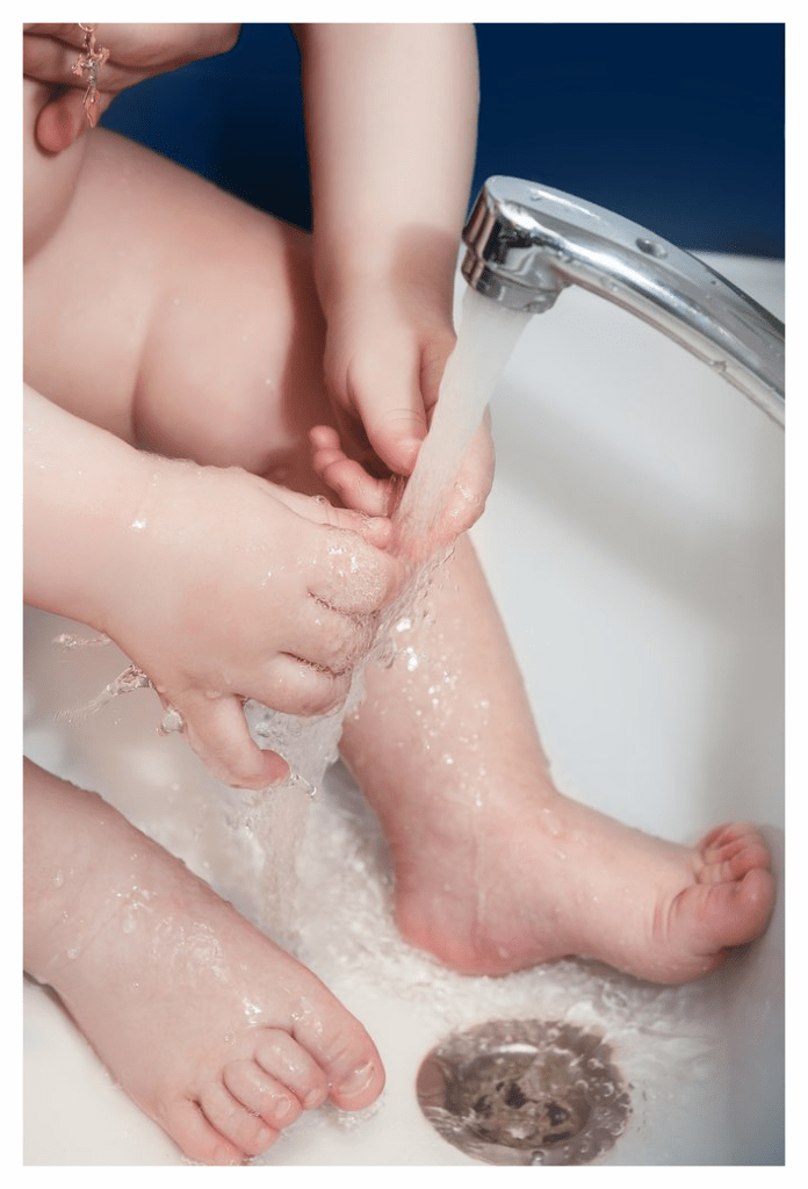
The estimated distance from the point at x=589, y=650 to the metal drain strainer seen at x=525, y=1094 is 18 centimetres.
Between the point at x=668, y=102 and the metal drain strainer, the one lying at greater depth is the point at x=668, y=102.
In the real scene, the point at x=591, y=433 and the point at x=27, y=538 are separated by 28 centimetres, point to point.
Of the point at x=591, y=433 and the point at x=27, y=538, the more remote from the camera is the point at x=591, y=433.
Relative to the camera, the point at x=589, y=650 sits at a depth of 79 centimetres.
